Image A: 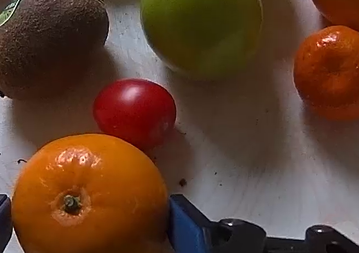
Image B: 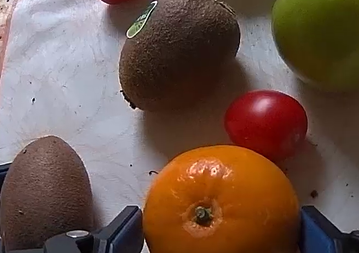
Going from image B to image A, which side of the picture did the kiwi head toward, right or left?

left

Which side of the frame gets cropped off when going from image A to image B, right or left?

right

